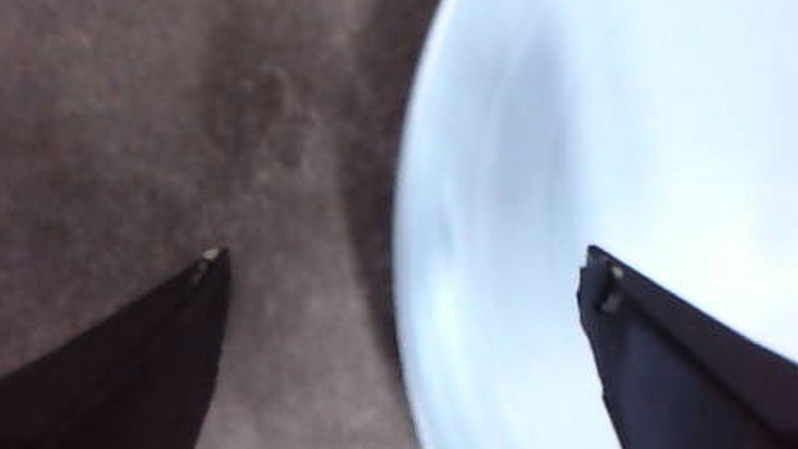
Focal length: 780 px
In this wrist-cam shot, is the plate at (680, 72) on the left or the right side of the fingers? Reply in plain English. I'm going with right.
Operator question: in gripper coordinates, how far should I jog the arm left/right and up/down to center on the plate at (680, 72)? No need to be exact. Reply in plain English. Shift 6 centimeters to the right and 2 centimeters up.
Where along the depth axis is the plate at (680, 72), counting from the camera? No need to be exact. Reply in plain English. Its depth is about 17 centimeters.
